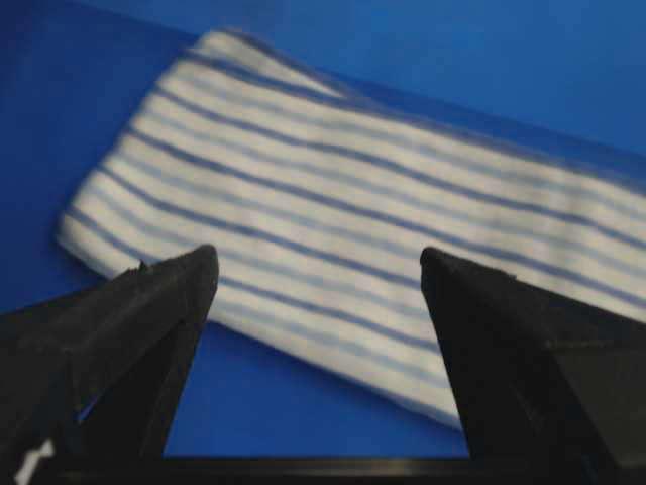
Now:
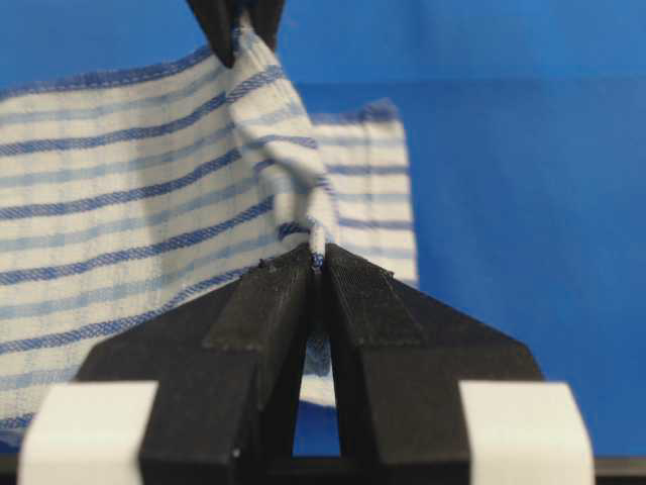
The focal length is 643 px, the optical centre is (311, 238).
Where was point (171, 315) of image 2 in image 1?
on the gripper
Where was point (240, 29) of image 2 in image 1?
out of view
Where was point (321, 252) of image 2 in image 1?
moved
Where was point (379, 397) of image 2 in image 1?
on the gripper
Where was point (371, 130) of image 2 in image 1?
out of view
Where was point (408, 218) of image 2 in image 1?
out of view
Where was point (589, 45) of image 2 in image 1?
out of view
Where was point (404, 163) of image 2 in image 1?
out of view
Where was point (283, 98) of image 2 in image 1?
out of view
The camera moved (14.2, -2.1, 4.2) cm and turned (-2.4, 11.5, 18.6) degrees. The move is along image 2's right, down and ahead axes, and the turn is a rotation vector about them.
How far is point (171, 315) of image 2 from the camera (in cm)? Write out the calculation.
Same point in image 1: it moves with the camera, so can't triangulate
Estimated depth: about 10.4 cm
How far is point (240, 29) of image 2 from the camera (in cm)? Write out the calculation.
Same point in image 1: out of view, so can't triangulate
Estimated depth: about 19.7 cm
